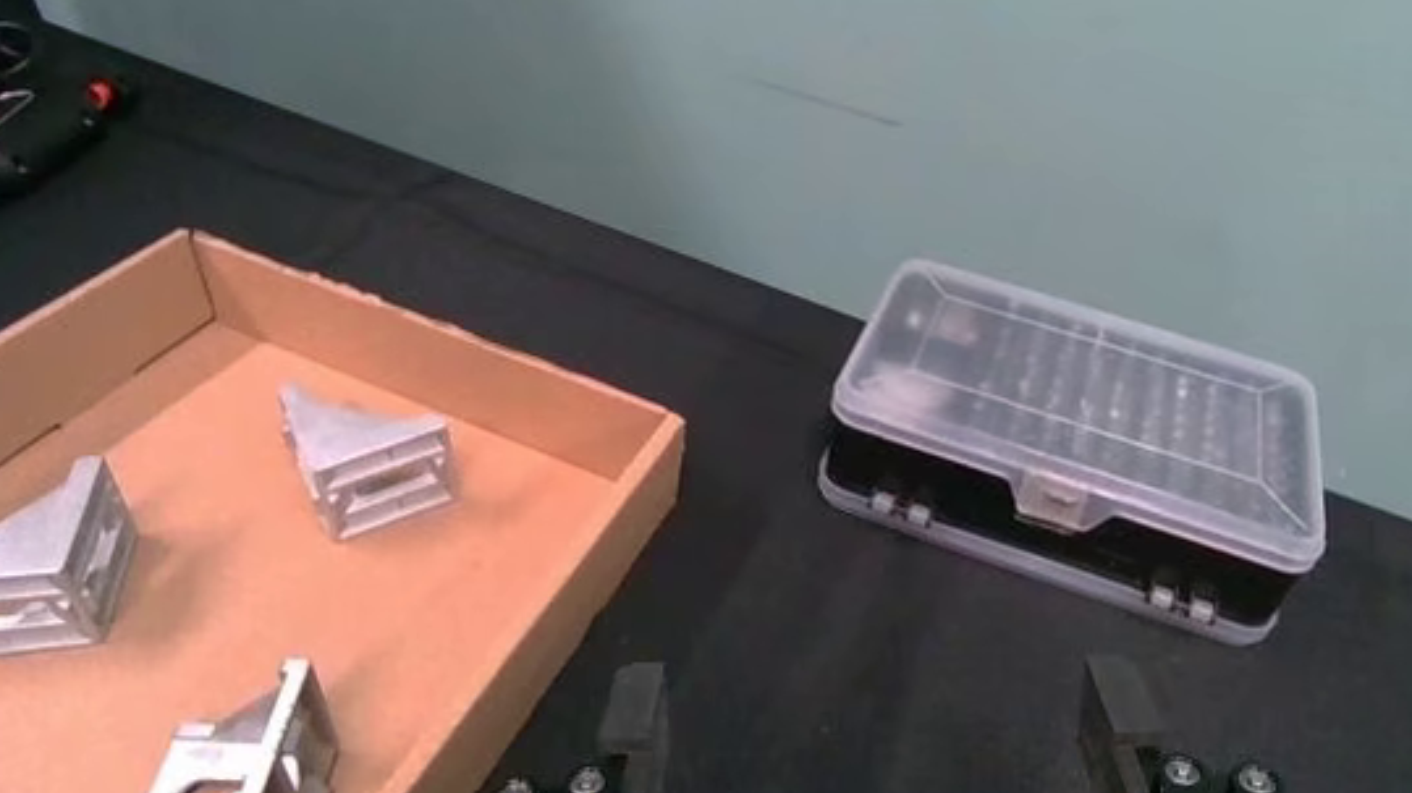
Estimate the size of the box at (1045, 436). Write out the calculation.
Physical size ≈ 15.4 cm
Edge pixels: (843, 371), (1324, 527)
Size in the image = √((1324 − 843)² + (527 − 371)²) = 506 px
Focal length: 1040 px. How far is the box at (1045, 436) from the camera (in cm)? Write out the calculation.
Depth = focal length × physical size ÷ size in the image = 1040 × 15.4 ÷ 506 = 31.7 cm
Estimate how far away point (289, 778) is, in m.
0.239
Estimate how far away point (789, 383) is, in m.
0.406
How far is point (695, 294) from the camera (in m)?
0.441
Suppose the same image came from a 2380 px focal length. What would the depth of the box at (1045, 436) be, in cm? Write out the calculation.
Depth = focal length × physical size ÷ size in the image = 2380 × 15.4 ÷ 506 = 72.4 cm
